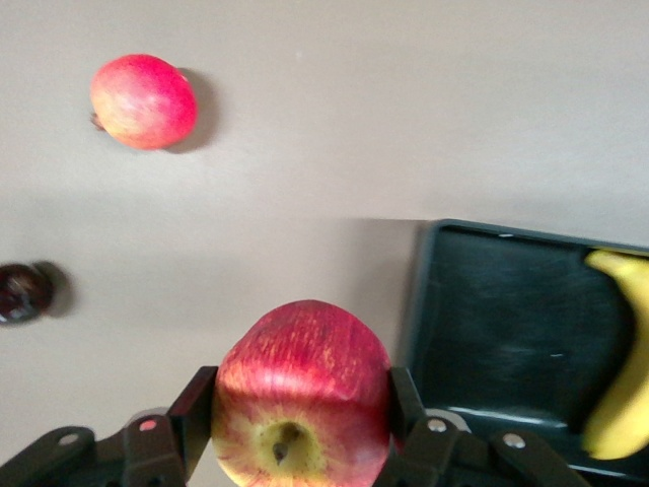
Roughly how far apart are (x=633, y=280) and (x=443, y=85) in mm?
230

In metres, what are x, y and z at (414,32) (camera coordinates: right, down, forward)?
(0.074, -0.184, 0.334)

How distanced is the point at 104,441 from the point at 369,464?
8.1 cm

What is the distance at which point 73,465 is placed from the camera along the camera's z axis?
9.7 centimetres

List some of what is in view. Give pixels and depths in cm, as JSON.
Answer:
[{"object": "tray", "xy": [507, 325], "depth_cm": 36.6}, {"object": "apple", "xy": [301, 366], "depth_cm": 13.0}]

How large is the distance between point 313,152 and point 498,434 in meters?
0.29

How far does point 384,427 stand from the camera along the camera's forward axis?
0.13 meters

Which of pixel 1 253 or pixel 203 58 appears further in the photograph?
pixel 1 253

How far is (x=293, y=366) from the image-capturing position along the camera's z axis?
130 mm

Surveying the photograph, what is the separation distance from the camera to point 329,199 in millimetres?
362

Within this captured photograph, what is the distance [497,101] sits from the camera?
1.106ft

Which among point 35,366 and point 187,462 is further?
point 35,366

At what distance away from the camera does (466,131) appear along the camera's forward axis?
0.34m

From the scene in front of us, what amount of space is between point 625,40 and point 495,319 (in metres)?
0.26

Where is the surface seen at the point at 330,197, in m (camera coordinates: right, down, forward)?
(0.002, -0.046, 0.362)

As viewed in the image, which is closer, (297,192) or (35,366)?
(297,192)

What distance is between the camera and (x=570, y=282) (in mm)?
356

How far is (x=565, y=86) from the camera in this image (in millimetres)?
331
